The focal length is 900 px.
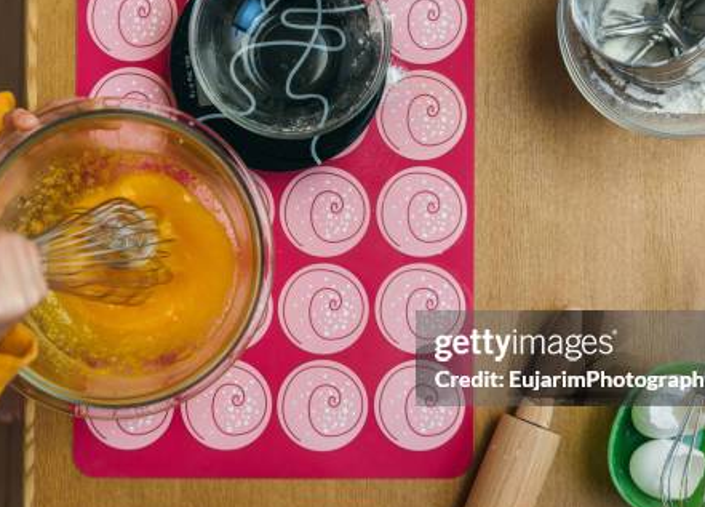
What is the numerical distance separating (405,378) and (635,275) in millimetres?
178

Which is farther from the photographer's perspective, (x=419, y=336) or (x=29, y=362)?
(x=419, y=336)

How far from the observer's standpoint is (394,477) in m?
0.64

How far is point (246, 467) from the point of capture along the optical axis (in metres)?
0.64

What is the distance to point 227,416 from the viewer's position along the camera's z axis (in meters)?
0.63

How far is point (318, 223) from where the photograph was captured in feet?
2.09

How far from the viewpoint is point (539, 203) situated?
0.64 metres

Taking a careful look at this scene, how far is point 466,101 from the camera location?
637 millimetres

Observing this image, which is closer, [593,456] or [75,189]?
[75,189]

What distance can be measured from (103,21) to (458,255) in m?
0.30

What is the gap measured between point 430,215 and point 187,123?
0.62 ft

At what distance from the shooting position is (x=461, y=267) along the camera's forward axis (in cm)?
64

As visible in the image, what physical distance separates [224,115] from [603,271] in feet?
0.94

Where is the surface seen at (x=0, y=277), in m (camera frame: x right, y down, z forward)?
(-0.17, 0.01, 0.42)

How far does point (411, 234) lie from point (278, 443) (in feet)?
0.58

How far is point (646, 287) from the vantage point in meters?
0.65

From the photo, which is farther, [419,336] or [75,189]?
[419,336]

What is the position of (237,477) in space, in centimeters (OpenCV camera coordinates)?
(-8, 16, 64)

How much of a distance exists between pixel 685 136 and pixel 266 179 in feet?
0.93

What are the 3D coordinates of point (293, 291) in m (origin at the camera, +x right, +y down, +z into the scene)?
(-0.04, 0.03, 0.64)

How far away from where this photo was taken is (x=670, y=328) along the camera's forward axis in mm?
647
